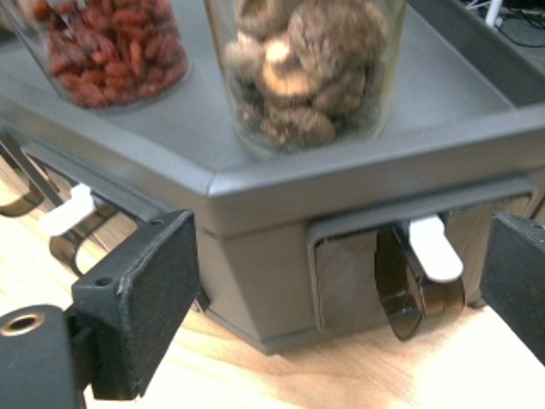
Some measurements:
From where the picture was taken, pixel (395, 51) is about 0.120 m away.
Going straight from pixel (92, 159) to pixel (11, 271) covers 0.204 m.
The distance from the camera to pixel (128, 91) is 0.164 m.
Along the camera's viewing axis, pixel (11, 271) is 0.289 m out.
The camera's distance to pixel (390, 69) comes out to 0.122 m.
How much farther pixel (181, 65) is than pixel (92, 159) from the camera: 0.037 m.
Pixel (218, 86) sits 0.175 m from the camera.
The vector from pixel (390, 69) to pixel (395, 51) has a length of 0.006 m.
